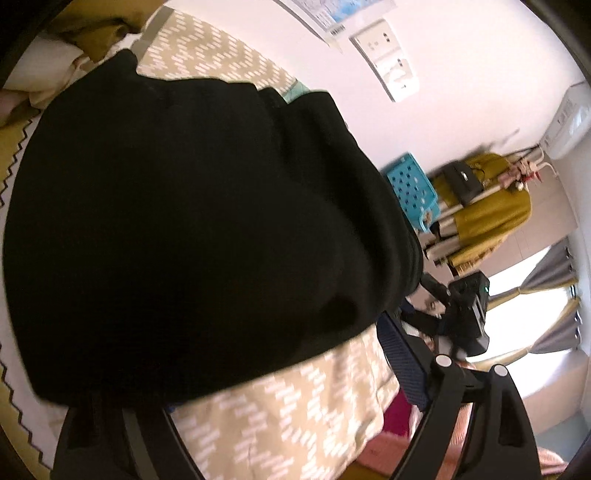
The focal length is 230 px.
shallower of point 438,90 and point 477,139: point 438,90
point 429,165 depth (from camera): 38 inches
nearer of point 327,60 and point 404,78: point 327,60
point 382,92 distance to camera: 17 inches
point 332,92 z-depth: 16 inches
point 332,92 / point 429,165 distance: 32 inches
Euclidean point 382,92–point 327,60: 8 inches
